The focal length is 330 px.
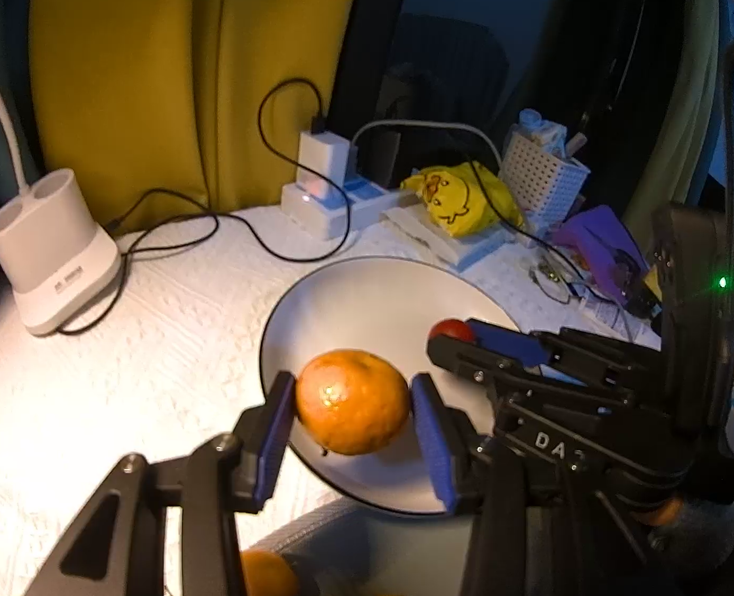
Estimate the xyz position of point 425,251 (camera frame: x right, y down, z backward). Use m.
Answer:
(0.056, -0.044, -0.305)

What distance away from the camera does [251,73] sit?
0.668 ft

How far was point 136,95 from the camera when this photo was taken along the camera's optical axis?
158mm

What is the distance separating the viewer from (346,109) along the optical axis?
33.0 cm

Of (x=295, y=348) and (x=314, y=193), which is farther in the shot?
(x=314, y=193)

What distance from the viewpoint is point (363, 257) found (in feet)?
0.763

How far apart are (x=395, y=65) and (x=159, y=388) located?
0.447 meters

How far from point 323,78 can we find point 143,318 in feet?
0.787

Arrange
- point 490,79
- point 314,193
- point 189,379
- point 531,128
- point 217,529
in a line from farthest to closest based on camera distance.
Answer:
1. point 490,79
2. point 531,128
3. point 314,193
4. point 189,379
5. point 217,529

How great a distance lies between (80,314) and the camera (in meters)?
0.167

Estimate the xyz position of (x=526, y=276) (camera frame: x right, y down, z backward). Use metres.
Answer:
(0.175, -0.024, -0.325)

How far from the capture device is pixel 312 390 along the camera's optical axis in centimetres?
10.3

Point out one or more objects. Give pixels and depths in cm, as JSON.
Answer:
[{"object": "white plate", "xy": [379, 298], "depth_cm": 23.5}, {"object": "grey tray", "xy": [332, 547], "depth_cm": 12.0}, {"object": "tomato", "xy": [451, 328], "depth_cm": 18.3}]

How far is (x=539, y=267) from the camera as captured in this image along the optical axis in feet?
1.109

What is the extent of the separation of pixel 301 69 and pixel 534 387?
0.274 metres

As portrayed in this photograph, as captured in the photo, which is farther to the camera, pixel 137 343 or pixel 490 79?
pixel 490 79

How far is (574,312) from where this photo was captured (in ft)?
0.985

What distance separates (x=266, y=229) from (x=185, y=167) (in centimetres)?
9.8
